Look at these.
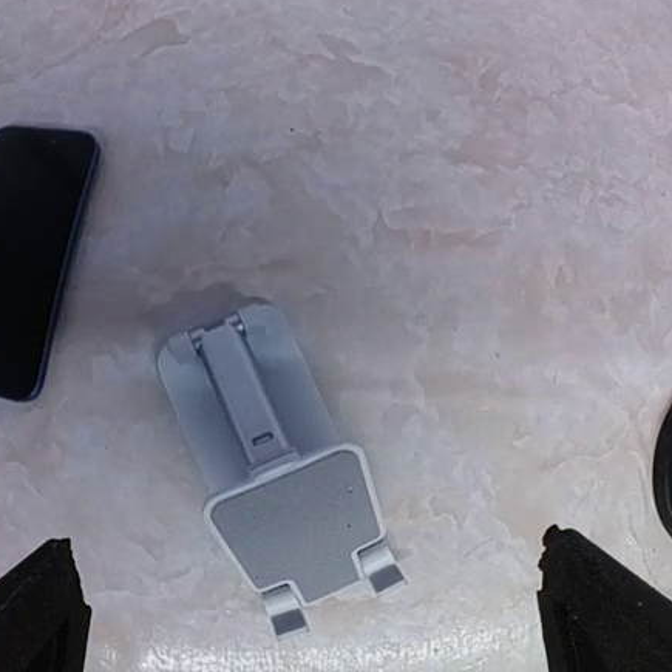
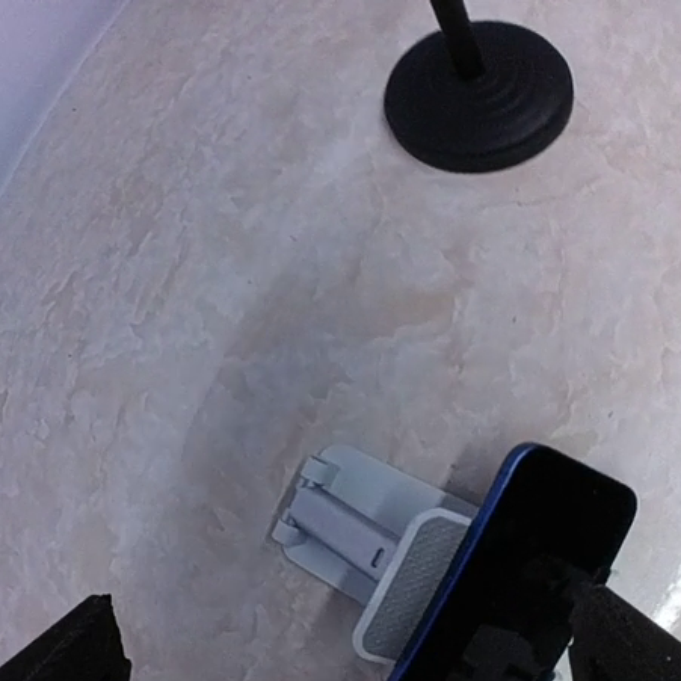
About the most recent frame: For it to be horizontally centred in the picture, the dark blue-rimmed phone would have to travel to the left.
